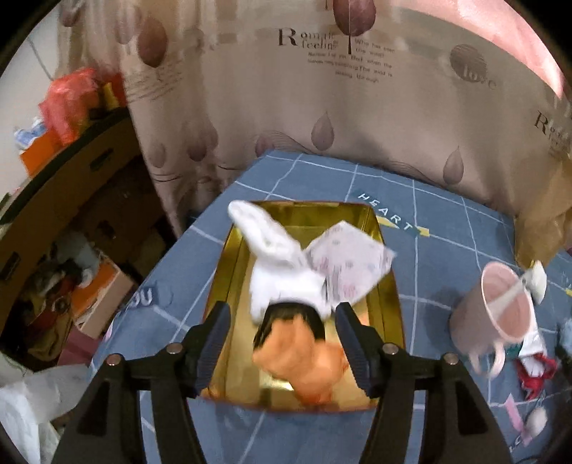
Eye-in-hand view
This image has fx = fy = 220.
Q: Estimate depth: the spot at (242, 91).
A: 0.377 metres
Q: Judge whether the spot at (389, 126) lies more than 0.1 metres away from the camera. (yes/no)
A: Yes
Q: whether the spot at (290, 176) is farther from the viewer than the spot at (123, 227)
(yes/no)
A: No
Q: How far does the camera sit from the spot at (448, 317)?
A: 0.201 metres
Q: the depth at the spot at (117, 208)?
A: 0.572 metres
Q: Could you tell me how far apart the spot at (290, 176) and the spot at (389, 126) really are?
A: 0.220 metres
